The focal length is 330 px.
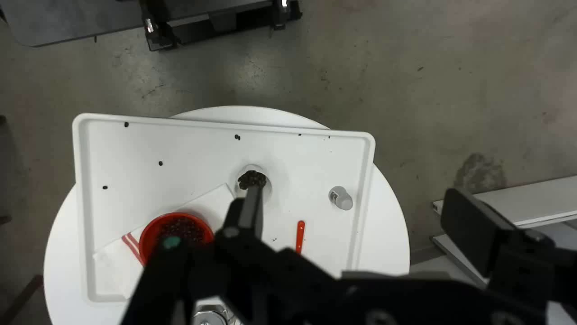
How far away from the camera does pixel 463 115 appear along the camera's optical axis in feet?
5.252

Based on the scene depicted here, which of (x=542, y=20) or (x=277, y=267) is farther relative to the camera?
(x=542, y=20)

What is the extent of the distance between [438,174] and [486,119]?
34.8 centimetres

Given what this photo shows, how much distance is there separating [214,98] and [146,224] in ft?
2.630

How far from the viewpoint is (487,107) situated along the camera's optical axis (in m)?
1.607

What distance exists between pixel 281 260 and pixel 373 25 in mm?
1536

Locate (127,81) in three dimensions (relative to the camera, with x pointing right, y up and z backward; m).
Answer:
(-0.667, 0.335, -1.376)

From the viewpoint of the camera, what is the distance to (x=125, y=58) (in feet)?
4.431

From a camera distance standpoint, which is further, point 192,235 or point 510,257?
point 192,235

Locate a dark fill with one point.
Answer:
(183, 227)

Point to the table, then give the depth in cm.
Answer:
(383, 221), 84.7 cm

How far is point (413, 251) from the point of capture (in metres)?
1.767

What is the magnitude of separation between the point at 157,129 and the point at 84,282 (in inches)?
15.72

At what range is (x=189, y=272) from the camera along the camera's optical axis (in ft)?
0.324

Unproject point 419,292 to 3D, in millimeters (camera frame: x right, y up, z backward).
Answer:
(37, -36, -93)

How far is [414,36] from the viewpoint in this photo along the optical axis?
1479 mm

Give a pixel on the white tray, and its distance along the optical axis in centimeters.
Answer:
(194,158), 73.5 centimeters

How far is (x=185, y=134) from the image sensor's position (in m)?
0.719

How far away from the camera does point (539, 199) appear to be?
156.9cm
